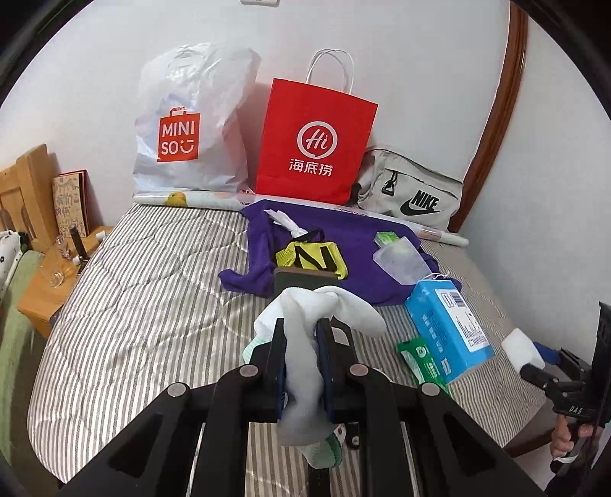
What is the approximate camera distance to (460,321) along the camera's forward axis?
0.272m

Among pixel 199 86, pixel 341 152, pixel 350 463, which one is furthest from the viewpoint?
pixel 341 152

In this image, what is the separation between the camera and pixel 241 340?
0.255 m

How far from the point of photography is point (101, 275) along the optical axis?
0.256 meters

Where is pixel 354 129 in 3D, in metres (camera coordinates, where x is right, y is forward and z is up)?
(0.111, 0.432, 0.288)

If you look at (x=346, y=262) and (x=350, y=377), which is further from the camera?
(x=346, y=262)

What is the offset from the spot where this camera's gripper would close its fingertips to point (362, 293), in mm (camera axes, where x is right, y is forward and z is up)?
(85, 189, -5)

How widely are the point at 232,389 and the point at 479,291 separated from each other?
0.611 metres

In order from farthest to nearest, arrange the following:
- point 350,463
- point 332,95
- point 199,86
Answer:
1. point 332,95
2. point 199,86
3. point 350,463

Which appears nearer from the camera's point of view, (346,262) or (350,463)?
(350,463)

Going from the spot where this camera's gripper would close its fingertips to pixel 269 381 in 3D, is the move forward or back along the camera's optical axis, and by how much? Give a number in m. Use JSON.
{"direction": "back", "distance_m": 0.057}

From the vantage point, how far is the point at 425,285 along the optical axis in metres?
0.317

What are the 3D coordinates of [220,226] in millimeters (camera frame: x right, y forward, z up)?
(-148, 405, 69)

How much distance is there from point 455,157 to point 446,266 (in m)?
0.417

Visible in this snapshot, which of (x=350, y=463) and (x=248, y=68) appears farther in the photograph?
(x=248, y=68)

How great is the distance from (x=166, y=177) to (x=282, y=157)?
245mm

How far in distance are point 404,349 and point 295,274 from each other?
0.181m

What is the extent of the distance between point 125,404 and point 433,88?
90.0 centimetres

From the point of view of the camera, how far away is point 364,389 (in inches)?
2.63

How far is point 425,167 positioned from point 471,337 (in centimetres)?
44.8

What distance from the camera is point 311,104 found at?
388mm

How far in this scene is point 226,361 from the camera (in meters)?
0.230

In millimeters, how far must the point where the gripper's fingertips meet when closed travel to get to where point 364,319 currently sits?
50

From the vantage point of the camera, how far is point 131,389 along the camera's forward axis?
0.558 ft

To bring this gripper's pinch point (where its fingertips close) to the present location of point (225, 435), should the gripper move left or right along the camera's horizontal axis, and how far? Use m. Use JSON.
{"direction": "left", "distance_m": 0.020}

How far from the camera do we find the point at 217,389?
0.210 feet

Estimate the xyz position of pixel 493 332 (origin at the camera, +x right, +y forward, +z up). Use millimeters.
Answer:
(407, 360, -143)
